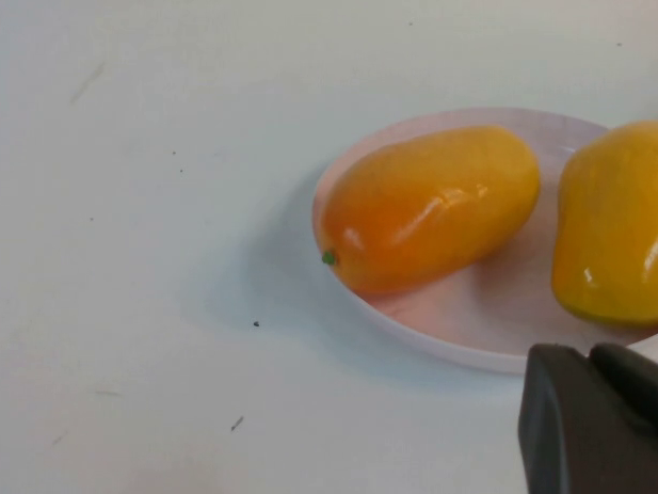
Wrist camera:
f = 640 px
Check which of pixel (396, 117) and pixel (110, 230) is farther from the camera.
pixel (396, 117)

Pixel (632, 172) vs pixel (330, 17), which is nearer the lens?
pixel (632, 172)

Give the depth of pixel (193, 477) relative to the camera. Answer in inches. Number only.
9.5

